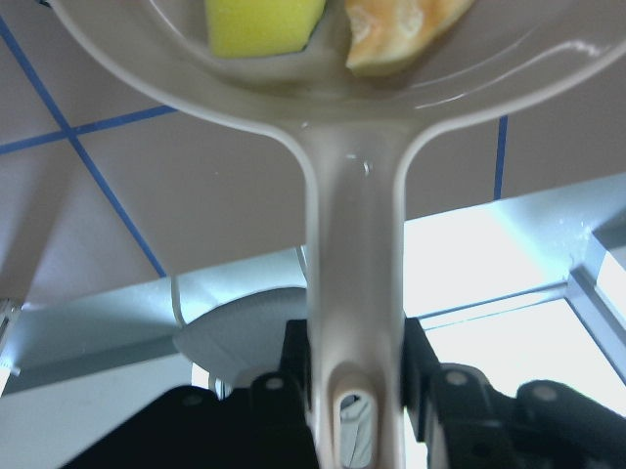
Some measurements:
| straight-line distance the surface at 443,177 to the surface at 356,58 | 0.444 m |
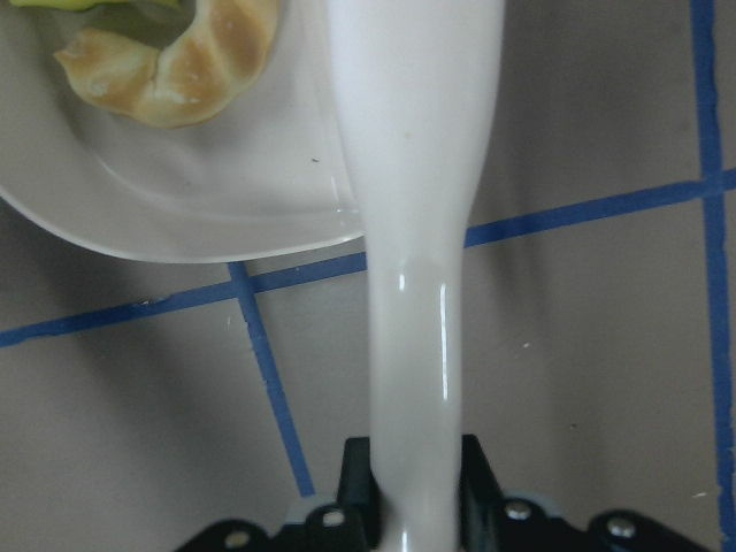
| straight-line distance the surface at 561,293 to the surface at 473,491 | 0.168 m |
